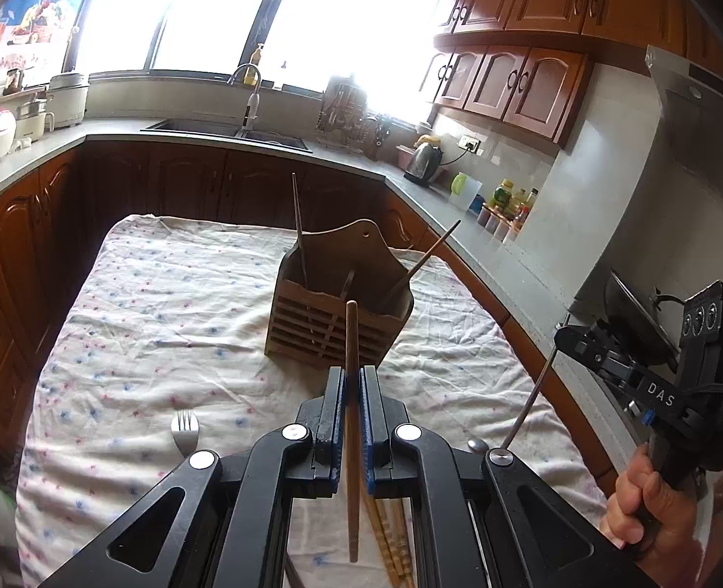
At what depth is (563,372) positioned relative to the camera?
0.516 m

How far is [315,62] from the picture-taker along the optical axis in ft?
4.817

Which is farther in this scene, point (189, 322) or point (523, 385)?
point (523, 385)

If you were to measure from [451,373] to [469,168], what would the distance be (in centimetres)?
150.9

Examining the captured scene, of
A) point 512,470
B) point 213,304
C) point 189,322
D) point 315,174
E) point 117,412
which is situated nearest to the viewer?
point 512,470

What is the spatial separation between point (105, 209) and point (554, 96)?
194.2 centimetres

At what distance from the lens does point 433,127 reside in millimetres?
1930

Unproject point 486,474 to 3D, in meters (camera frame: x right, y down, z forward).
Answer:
(0.033, 0.046, 0.063)

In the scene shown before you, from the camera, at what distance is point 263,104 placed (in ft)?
4.598

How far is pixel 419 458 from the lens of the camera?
6.8 cm

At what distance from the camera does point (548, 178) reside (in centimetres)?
89.1

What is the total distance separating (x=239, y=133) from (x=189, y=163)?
0.375 metres

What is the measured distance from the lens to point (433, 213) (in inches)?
41.65

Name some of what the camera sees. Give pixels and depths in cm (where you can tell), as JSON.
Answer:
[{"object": "flowered cloth", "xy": [169, 295], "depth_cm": 37.4}, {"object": "wooden utensil holder", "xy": [337, 310], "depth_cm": 32.2}, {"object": "wooden chopstick", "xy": [352, 417]}, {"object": "fork", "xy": [186, 432], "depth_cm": 23.4}, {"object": "loose chopsticks", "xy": [393, 544], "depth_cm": 21.7}]

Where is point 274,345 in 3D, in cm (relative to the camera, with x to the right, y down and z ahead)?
(-10.7, 6.3, 35.9)

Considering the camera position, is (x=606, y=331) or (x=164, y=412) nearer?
(x=164, y=412)

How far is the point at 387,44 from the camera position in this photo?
1.495 metres

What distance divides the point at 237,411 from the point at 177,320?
0.517ft
